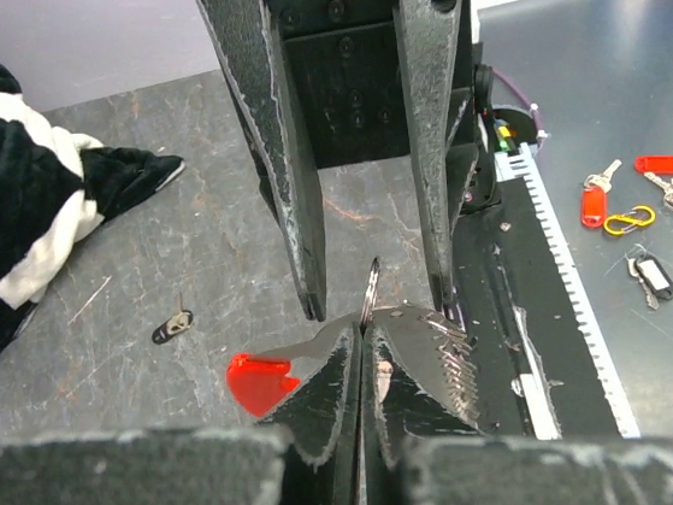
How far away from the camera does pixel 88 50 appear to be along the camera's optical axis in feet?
2.640

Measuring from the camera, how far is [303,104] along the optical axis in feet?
0.606

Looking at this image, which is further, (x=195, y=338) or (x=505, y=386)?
(x=195, y=338)

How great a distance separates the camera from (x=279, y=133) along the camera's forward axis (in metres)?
0.144

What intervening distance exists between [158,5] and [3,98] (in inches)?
10.23

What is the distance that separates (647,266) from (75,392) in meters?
0.576

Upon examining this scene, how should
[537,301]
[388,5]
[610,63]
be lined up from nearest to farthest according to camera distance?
1. [388,5]
2. [537,301]
3. [610,63]

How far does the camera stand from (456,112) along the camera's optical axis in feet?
0.553

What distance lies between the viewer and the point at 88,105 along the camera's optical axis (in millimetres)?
827

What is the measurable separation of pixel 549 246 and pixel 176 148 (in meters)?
0.497

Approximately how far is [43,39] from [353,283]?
0.611 metres

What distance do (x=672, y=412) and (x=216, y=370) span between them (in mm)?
409

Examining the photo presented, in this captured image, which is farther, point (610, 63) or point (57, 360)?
point (610, 63)

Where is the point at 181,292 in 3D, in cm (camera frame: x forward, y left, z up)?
(58.5, 17.0, -4.4)

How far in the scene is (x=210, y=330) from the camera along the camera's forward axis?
0.547 meters

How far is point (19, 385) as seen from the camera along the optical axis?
22.25 inches

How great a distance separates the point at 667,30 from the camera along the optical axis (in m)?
0.631

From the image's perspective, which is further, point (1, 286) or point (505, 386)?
point (1, 286)

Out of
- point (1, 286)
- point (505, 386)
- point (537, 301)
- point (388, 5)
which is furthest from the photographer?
point (1, 286)

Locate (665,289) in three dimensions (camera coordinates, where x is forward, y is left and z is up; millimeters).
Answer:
(447, -296, -33)

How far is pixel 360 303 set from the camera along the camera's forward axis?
20.60 inches

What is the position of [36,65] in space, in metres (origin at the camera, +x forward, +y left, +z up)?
(0.818, 0.450, 0.281)

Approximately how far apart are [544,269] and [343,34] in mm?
389
